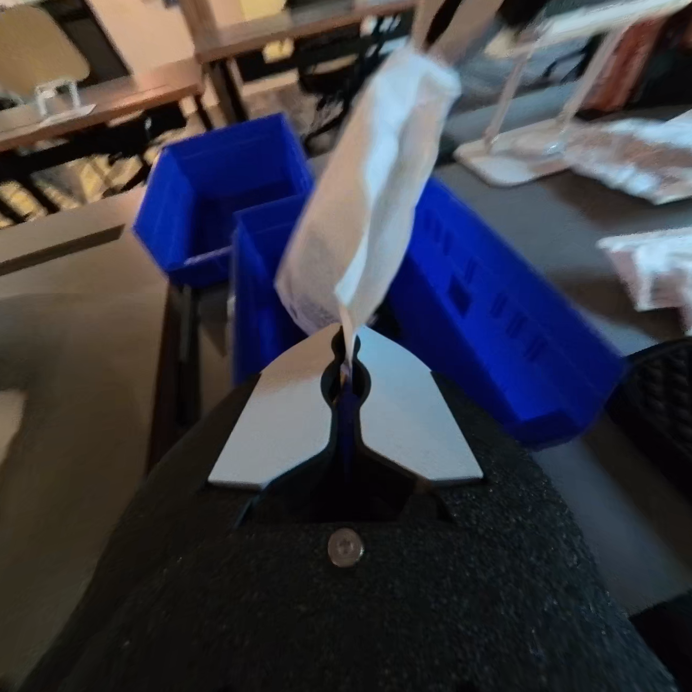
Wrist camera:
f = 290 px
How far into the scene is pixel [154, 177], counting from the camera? 40.5 centimetres
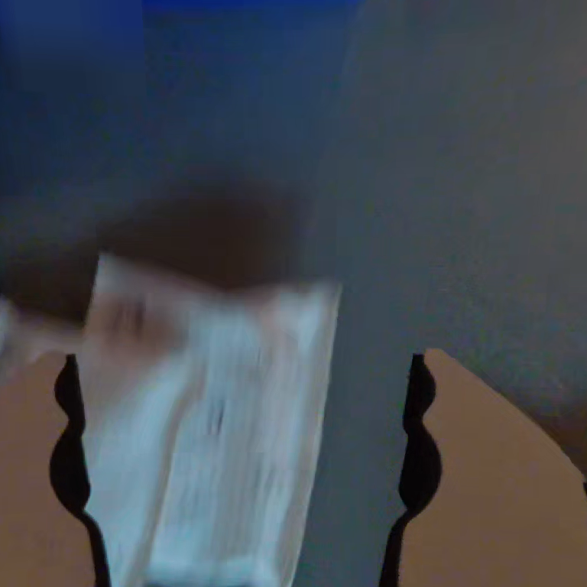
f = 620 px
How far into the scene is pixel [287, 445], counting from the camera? 20.4 centimetres
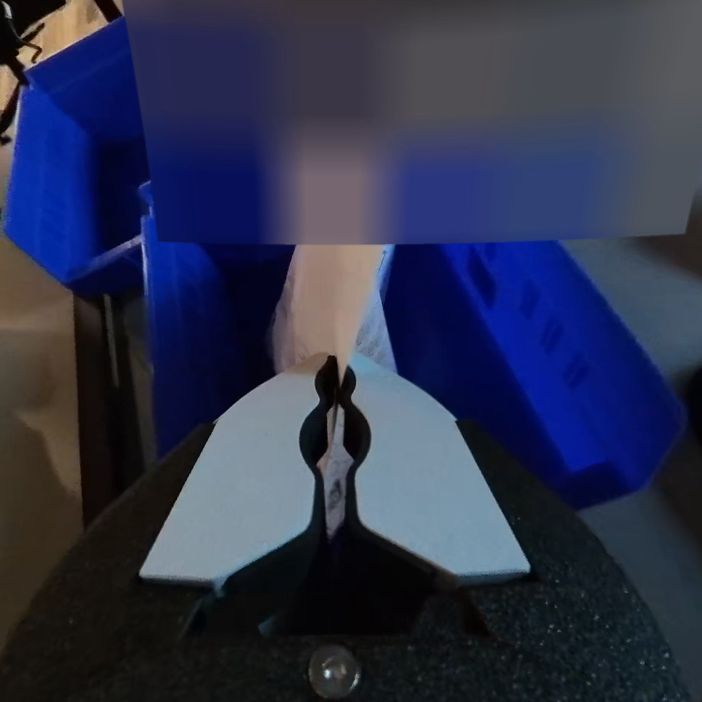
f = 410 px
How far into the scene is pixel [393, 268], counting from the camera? 34.0 centimetres
